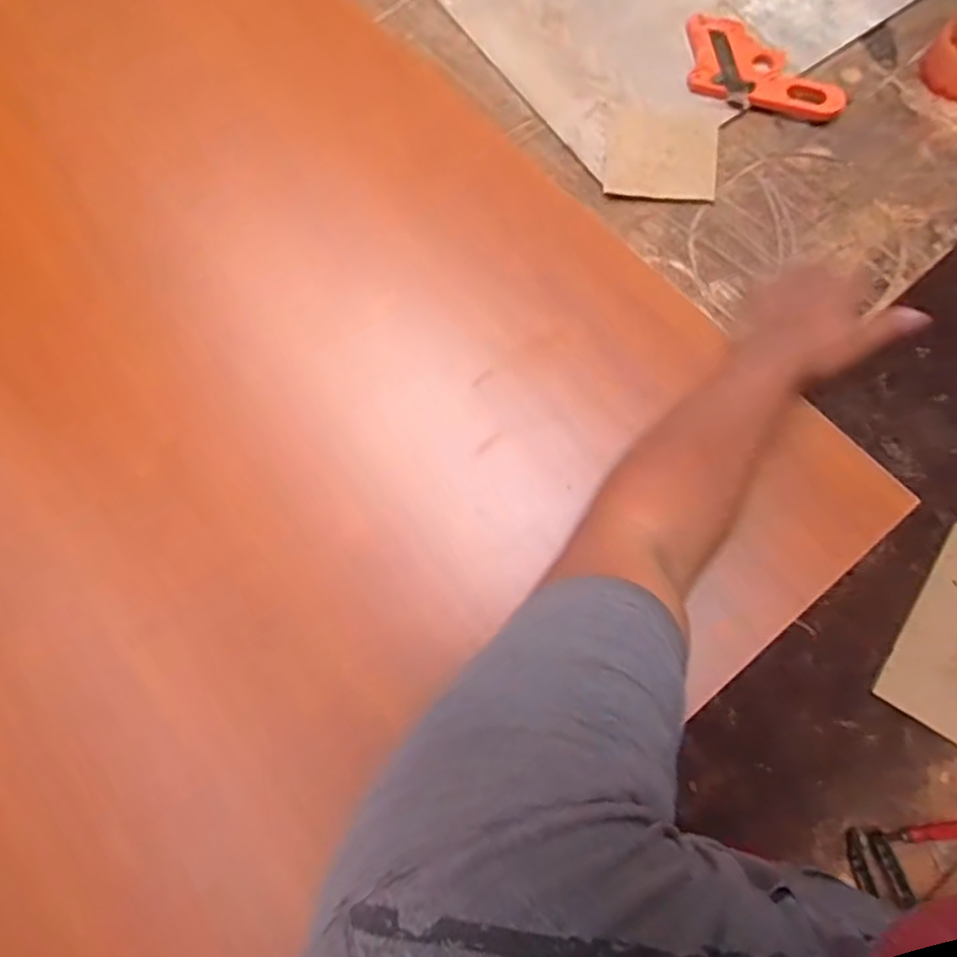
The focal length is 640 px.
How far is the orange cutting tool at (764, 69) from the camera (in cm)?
68.5
